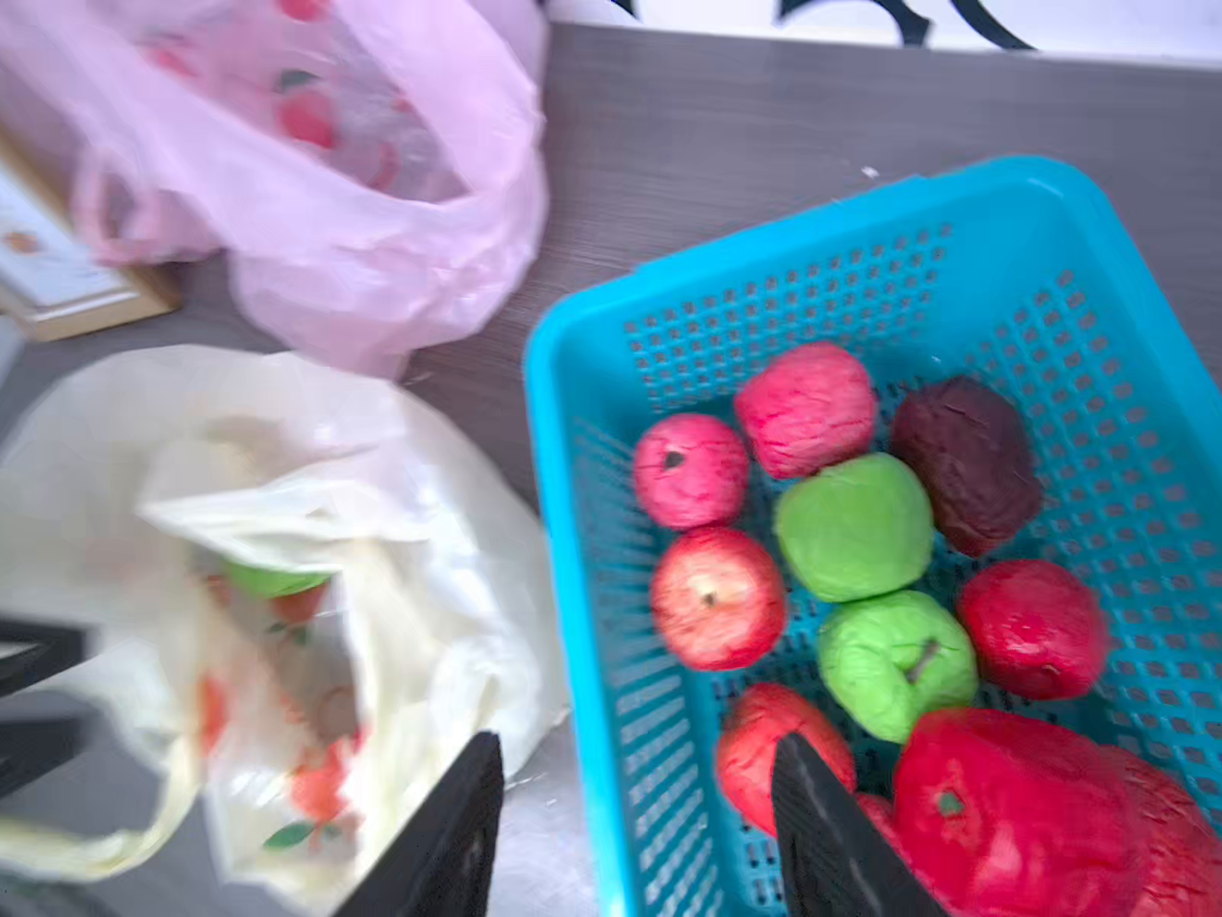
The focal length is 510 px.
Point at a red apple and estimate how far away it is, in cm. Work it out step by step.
Position in the image: (720, 616)
Endpoints: (651, 599), (785, 599)
Span in the image = 785 - 651 = 134 px
Actual span ≈ 6.7 cm
Distance = focal length · actual span / span in the image = 510 · 6.7 / 134 = 25.5 cm
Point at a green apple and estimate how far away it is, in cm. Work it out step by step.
Position in the image: (898, 663)
Endpoints: (835, 697), (959, 623)
Span in the image = √((959 - 835)² + (697 - 623)²) = 144 px
Actual span ≈ 6.3 cm
Distance = focal length · actual span / span in the image = 510 · 6.3 / 144 = 22.3 cm
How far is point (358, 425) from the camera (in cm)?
24.2
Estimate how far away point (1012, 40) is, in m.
0.37
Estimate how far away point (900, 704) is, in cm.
22.6
